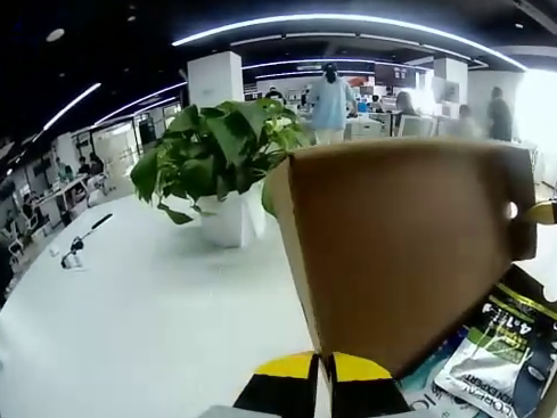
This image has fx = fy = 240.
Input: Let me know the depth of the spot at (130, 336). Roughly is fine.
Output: About 12 inches.
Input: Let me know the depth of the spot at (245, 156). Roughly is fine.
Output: About 15 inches.
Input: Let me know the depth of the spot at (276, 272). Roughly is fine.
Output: About 16 inches.
